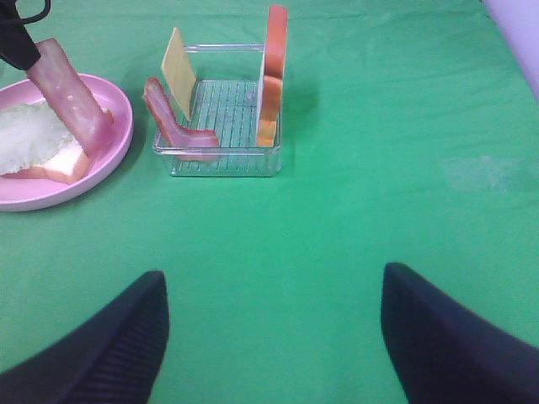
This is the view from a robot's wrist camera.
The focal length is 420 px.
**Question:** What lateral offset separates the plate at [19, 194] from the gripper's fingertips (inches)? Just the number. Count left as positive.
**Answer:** 10.1

